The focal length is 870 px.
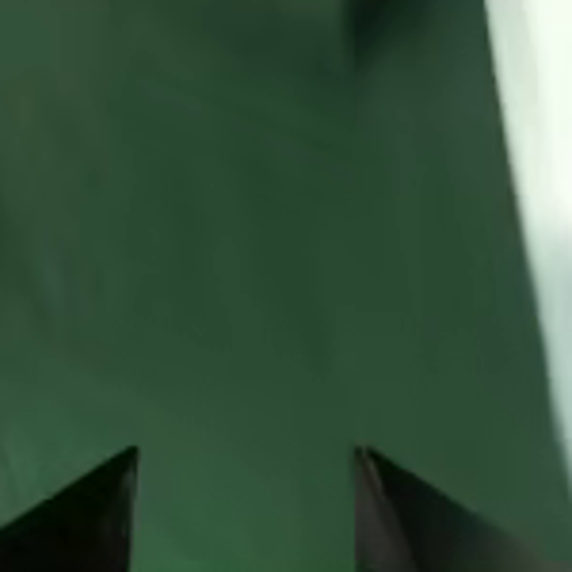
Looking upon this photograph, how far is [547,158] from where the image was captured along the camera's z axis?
0.820ft

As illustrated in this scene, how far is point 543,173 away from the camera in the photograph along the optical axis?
252 mm

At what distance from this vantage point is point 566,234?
0.25 meters

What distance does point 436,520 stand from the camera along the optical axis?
15.3 centimetres

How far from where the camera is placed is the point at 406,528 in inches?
6.04

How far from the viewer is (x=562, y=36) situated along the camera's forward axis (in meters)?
0.24
